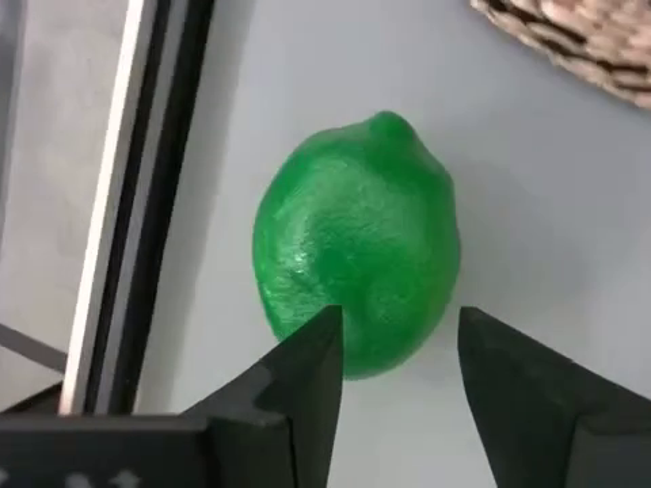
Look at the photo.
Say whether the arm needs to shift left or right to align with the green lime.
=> Left
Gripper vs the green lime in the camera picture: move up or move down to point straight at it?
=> Up
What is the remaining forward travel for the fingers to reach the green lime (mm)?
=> Around 17 millimeters
